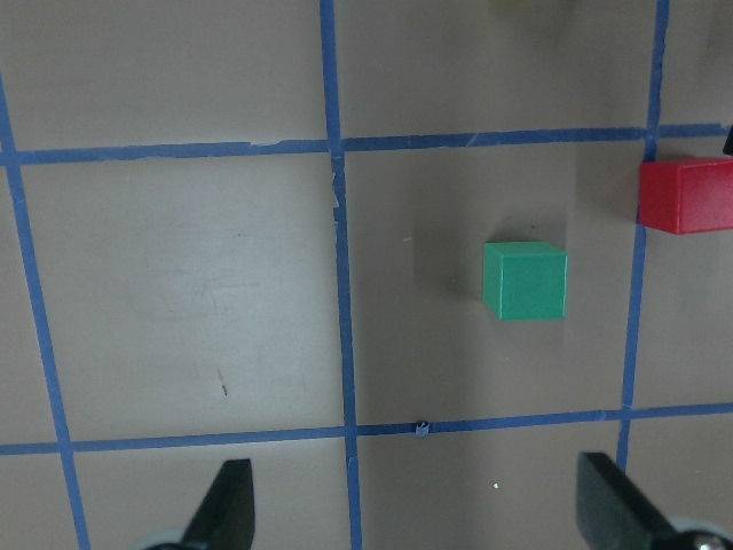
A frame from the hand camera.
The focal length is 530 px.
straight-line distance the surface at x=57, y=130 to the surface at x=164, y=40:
10.3 centimeters
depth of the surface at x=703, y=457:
48.1 centimeters
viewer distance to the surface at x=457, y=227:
41.9 centimeters
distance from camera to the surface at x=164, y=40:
37.7 centimeters
